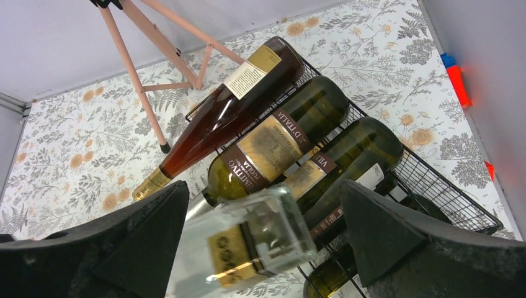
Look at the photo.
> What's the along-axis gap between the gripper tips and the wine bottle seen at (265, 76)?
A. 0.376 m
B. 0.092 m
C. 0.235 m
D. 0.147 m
C
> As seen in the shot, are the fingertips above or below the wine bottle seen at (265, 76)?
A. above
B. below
B
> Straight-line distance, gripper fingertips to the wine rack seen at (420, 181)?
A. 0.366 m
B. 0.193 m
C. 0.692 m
A
